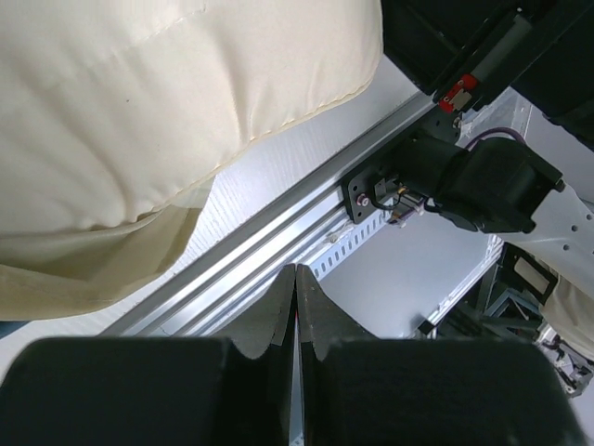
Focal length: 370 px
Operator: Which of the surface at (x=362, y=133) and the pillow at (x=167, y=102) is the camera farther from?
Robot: The surface at (x=362, y=133).
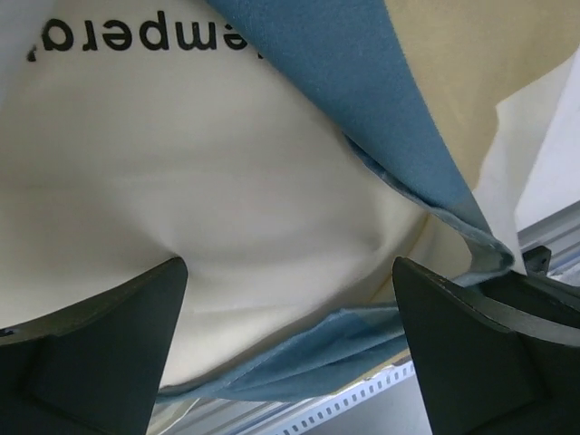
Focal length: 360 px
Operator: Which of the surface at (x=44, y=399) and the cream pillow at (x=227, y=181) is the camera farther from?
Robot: The cream pillow at (x=227, y=181).
